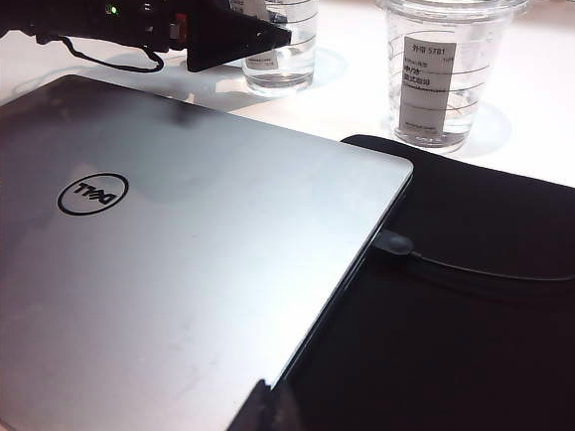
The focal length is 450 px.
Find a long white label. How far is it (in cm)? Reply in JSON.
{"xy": [427, 67], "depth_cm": 28.2}
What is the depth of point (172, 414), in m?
0.17
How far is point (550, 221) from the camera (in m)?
0.27
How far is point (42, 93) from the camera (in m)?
0.37
